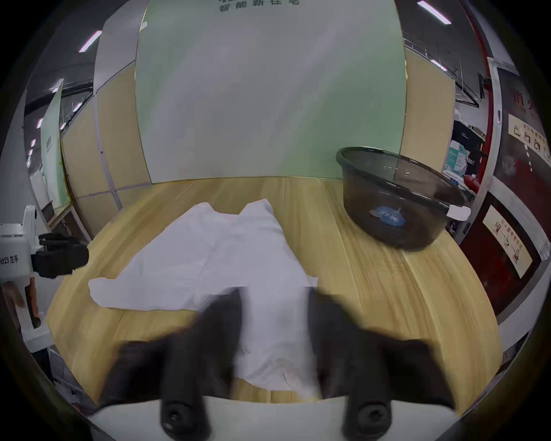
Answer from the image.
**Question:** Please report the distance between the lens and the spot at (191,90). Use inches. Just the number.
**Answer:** 17

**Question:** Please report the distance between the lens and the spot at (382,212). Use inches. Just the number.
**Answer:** 11

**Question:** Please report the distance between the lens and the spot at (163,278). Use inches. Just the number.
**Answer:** 10

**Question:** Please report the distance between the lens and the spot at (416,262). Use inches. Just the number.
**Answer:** 10

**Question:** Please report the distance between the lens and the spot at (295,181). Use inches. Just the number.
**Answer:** 23

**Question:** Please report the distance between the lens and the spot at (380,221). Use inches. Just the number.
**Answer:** 11

